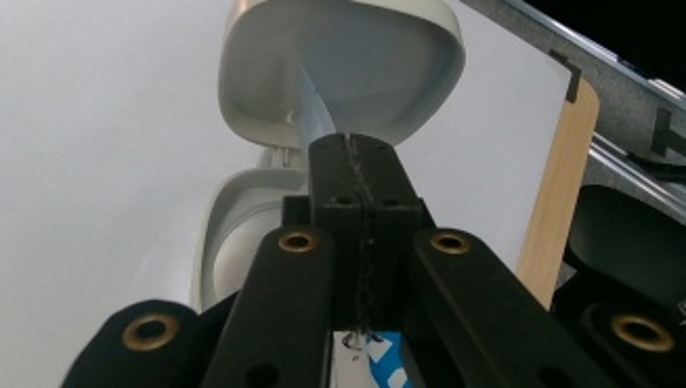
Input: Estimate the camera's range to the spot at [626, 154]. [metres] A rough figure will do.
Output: That's 1.37 m.
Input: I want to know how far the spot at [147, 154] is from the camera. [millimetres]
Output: Estimated at 269 mm.
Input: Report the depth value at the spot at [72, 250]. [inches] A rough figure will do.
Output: Somewhere near 9 in.
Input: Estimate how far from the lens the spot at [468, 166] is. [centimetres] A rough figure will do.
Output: About 34 cm from the camera.
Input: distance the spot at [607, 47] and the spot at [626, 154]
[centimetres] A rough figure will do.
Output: Best guess: 31 cm.
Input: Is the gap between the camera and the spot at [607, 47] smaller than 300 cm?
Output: yes
